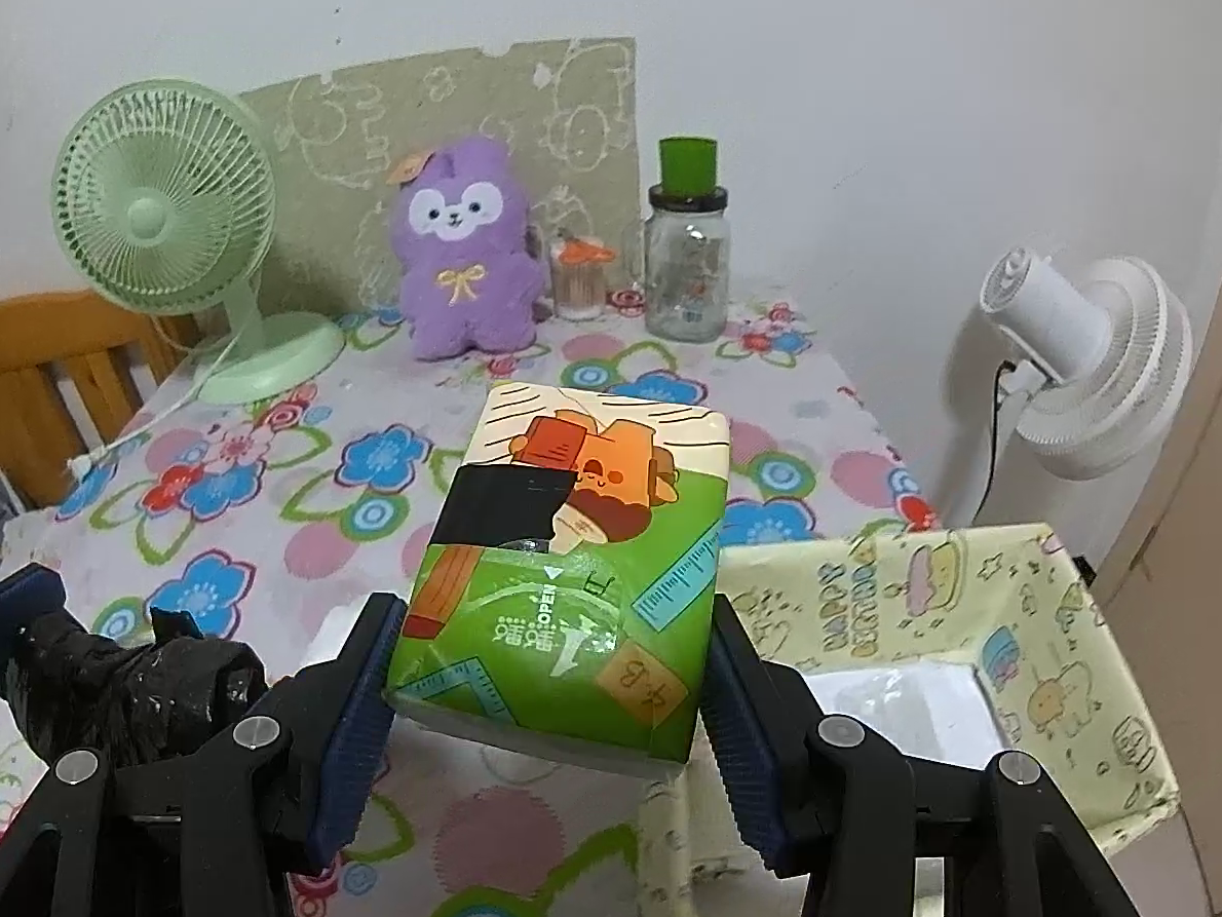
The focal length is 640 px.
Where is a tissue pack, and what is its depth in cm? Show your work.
Pixel: (575, 569)
Edge pixels: (427, 543), (712, 601)
Span in pixels = sqrt((712 - 427)^2 + (601 - 543)^2) = 291 px
Actual span ≈ 5.1 cm
Depth = focal length * actual span / span in pixels = 640 * 5.1 / 291 = 11.2 cm
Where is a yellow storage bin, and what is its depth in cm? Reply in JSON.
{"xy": [1058, 620], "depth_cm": 20.1}
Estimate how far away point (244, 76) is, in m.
0.541
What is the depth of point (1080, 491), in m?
0.884
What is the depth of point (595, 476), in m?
0.117
